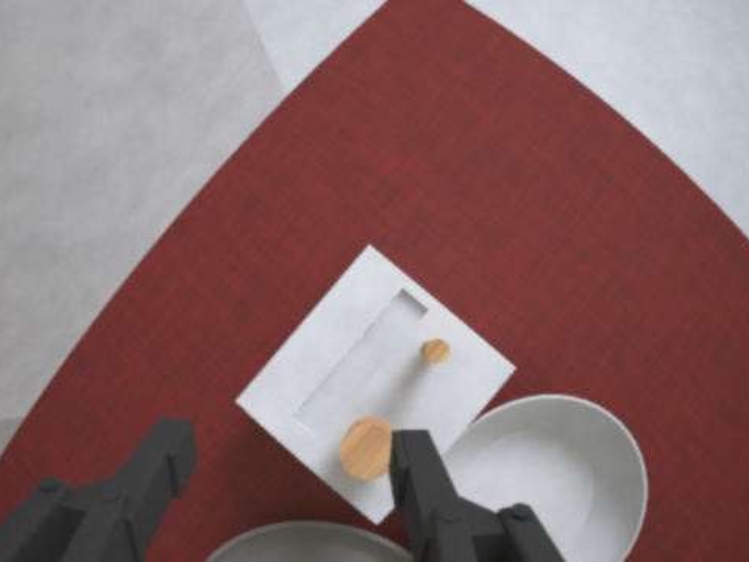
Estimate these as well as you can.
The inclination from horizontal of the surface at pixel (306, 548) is 3 degrees.
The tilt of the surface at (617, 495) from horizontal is 47 degrees.
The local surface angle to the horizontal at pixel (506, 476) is 0 degrees.
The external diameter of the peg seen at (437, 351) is 1 cm.
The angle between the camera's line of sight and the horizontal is 82 degrees.
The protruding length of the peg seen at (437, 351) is 5 cm.
